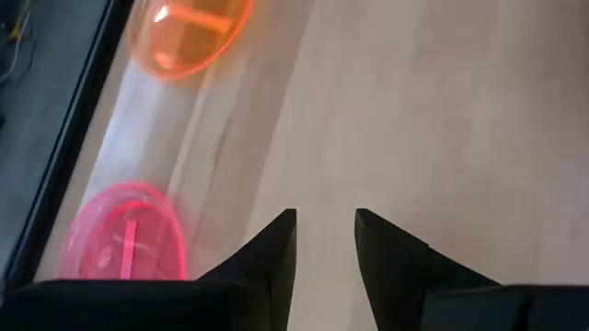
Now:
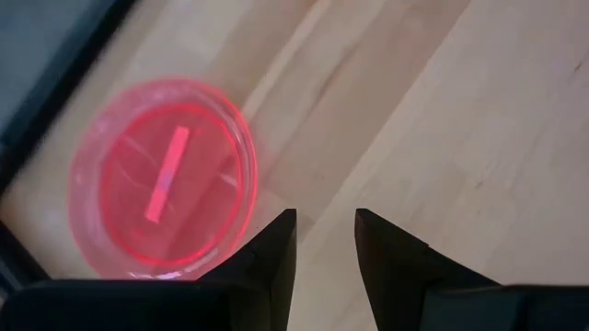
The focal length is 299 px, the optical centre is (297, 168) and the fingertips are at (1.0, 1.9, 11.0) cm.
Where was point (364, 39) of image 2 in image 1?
[235, 110]
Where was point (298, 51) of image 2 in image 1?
[194, 138]
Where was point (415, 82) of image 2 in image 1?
[273, 138]
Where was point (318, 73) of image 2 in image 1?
[212, 145]
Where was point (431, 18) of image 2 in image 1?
[274, 79]
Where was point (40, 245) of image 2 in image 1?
out of view
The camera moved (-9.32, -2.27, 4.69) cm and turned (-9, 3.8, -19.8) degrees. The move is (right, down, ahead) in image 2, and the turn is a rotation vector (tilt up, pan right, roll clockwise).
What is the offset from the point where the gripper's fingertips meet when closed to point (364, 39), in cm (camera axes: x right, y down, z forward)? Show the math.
Same point in image 1: (235, 110)
Lens distortion: small
With the camera's turn undone = (235, 110) rotated by (9, -3.8, 19.8) degrees = (244, 36)
Shift in x = 244 − 364 = -120 px
Pixels from centre = 244 − 297 = -53 px
Depth = (focal length × move right − pixels from centre × move ahead) ÷ shift = (299 × (-9.32) − (-53) × 4.69) ÷ (-120) = (-2786.68 − (-248.57)) ÷ (-120) = -2538.11 ÷ (-120) = 21.2 cm
Right of the camera = (x − centre x) × depth ÷ focal length = (364 − 297) × 21.2 ÷ 299 = 4.8 cm
Down from the camera = (y − centre y) × depth ÷ focal length = (39 − 168) × 21.2 ÷ 299 = -9.1 cm
Offset = (right, down, depth) − fingertips = (4.8, -9.1, 21.2) − (1.0, 1.9, 11.0) = (3.8, -11.0, 10.2) cm
If I closed now, would that point be between the fingertips? no
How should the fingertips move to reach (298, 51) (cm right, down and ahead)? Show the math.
Same point in image 1: (194, 138)
Lens distortion: small
With the camera's turn undone = (194, 138) rotated by (9, -3.8, 19.8) degrees = (193, 50)
Shift in x = 193 − 298 = -105 px
Pixels from centre = 193 − 297 = -104 px
Depth = (focal length × move right − pixels from centre × move ahead) ÷ shift = (299 × (-9.32) − (-104) × 4.69) ÷ (-105) = (-2786.68 − (-487.76)) ÷ (-105) = -2298.92 ÷ (-105) = 21.9 cm
Right of the camera = (x − centre x) × depth ÷ focal length = (298 − 297) × 21.9 ÷ 299 = 0.1 cm
Down from the camera = (y − centre y) × depth ÷ focal length = (51 − 168) × 21.9 ÷ 299 = -8.6 cm
Offset = (right, down, depth) − fingertips = (0.1, -8.6, 21.9) − (1.0, 1.9, 11.0) = (-0.9, -10.5, 10.9) cm
If I closed now, would that point be between the fingertips? no
